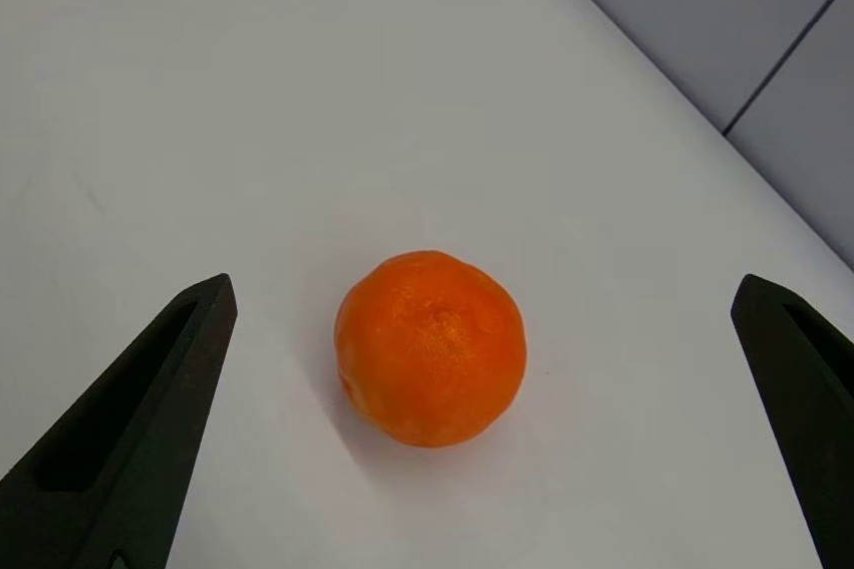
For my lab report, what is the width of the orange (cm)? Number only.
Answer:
7.5
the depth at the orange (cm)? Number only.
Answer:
23.5
